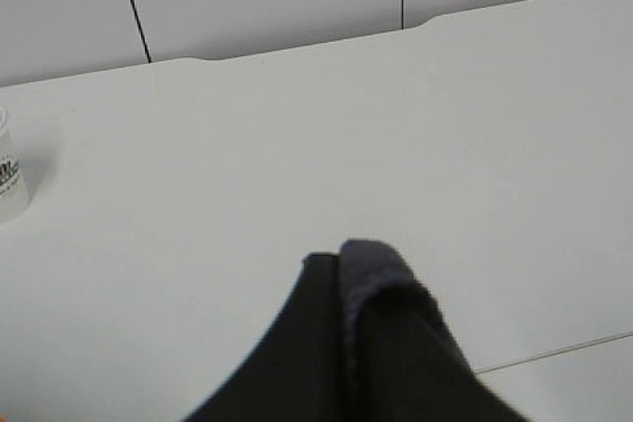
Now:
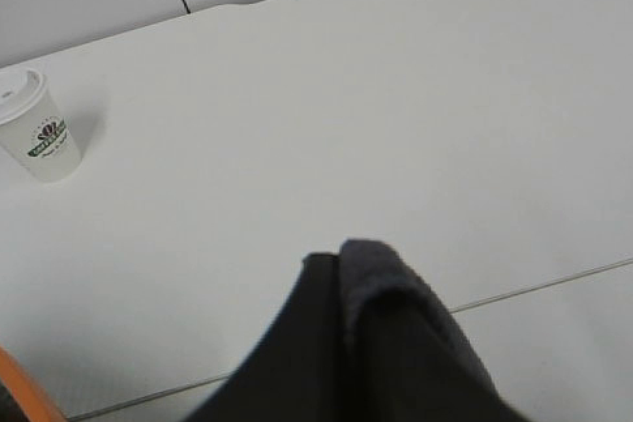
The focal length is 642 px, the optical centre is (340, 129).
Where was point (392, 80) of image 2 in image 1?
[358, 150]
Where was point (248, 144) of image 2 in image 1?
[212, 201]
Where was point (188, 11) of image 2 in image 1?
[150, 60]
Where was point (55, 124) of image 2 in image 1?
[10, 164]
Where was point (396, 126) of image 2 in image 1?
[362, 195]
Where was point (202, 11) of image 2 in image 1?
[165, 61]
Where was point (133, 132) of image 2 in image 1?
[88, 178]
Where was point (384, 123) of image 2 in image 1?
[351, 191]
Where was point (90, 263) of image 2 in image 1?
[37, 314]
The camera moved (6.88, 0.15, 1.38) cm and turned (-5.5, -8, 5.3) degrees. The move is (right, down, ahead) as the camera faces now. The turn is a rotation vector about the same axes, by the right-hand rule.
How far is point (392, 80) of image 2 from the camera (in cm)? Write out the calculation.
Same point in image 1: (358, 150)
Lens distortion: small
With the camera's turn undone = (358, 150) rotated by (5.5, 8, -5.3) degrees = (448, 82)
Disparity in x = 448 - 392 = 56 px
Pixels from centre = 448 - 340 = 108 px
Depth = (focal length * move right - pixels from centre * move ahead) / disparity = (642 * 6.88 - 108 * 1.38) / 56 = (4416.96 - 149.04) / 56 = 4267.92 / 56 = 76.2 cm
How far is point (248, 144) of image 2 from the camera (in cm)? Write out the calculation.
Same point in image 1: (212, 201)
Lens distortion: small
With the camera's turn undone = (212, 201) rotated by (5.5, 8, -5.3) degrees = (308, 145)
Disparity in x = 308 - 248 = 60 px
Pixels from centre = 308 - 340 = -32 px
Depth = (focal length * move right - pixels from centre * move ahead) / disparity = (642 * 6.88 - (-32) * 1.38) / 60 = (4416.96 - (-44.16)) / 60 = 4461.12 / 60 = 74.4 cm
